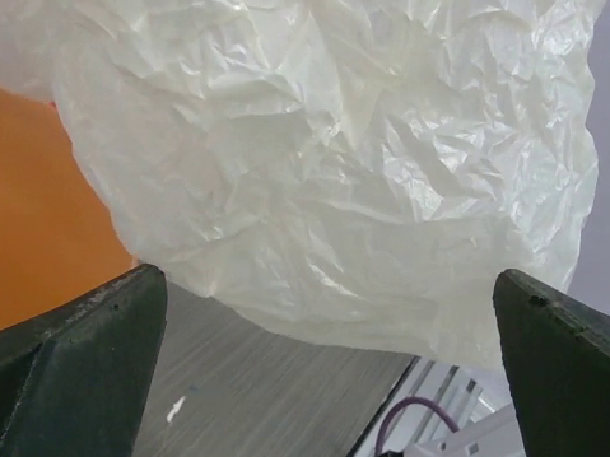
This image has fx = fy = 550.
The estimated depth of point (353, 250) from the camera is 0.146 metres.
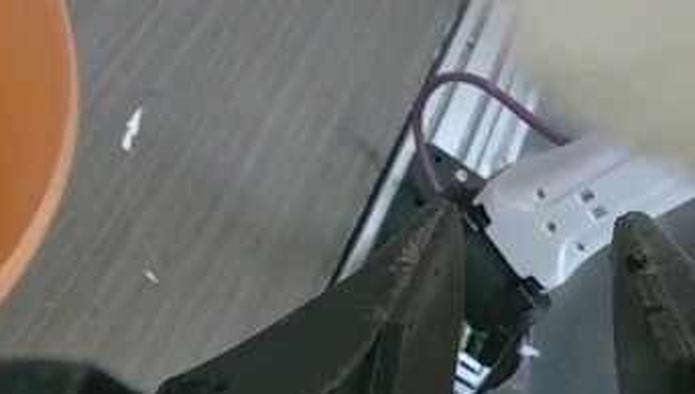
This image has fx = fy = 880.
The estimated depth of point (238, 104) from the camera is 0.607 metres.
